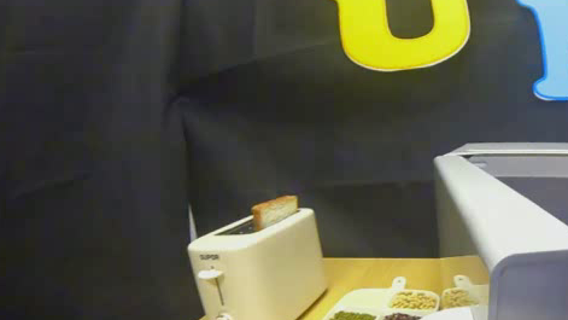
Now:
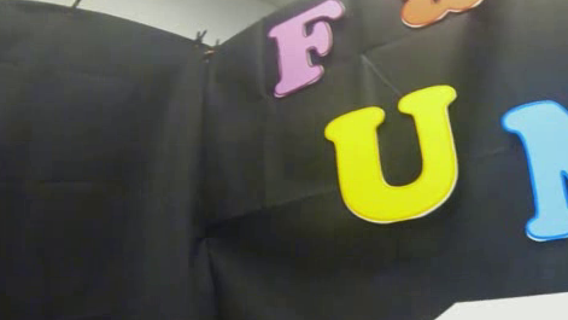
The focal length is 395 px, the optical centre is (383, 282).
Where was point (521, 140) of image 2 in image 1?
[534, 14]
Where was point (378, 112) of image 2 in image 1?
out of view
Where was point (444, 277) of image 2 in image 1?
[446, 125]
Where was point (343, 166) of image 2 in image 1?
[345, 19]
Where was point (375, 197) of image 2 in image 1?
[379, 47]
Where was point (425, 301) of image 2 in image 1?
[426, 147]
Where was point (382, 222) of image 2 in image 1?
[385, 71]
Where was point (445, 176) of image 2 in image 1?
[457, 33]
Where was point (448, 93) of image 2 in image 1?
out of view
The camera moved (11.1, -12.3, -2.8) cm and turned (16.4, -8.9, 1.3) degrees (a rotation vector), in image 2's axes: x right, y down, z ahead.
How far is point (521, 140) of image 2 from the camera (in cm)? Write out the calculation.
Match in image 1: (534, 14)
Lens distortion: too large to triangulate
Depth ≈ 67.1 cm
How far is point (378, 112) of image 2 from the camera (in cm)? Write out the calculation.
Match in image 1: out of view, so can't triangulate
Depth ≈ 80.4 cm
